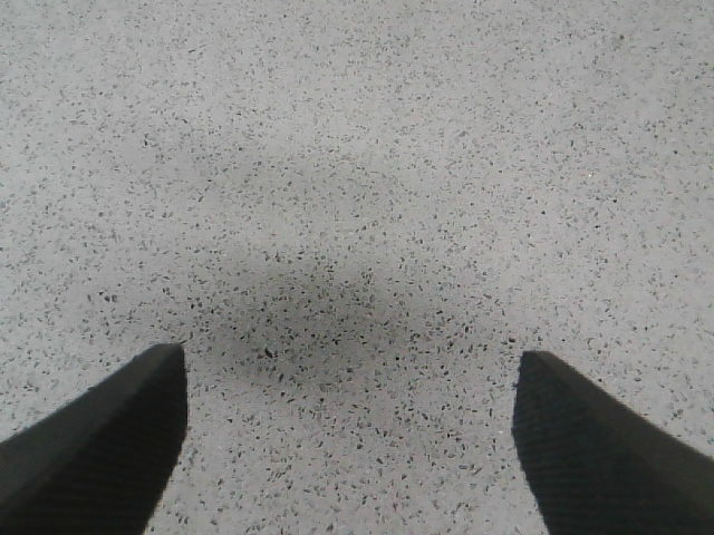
Checking: how far is the surface at (685,253) from my camera right now? -> 11.4 inches
Is the surface at (405,470) nearer the camera than the surface at (34,65), or is it the reverse? -> the surface at (405,470)
Can you tell me whether the surface at (318,195) or the surface at (394,407) is closer to the camera? -> the surface at (394,407)
Estimate the distance that separates the surface at (685,253) and the surface at (659,378). -> 2.8 inches
How far off is the surface at (659,378) from whoever took this picture? -> 10.4 inches
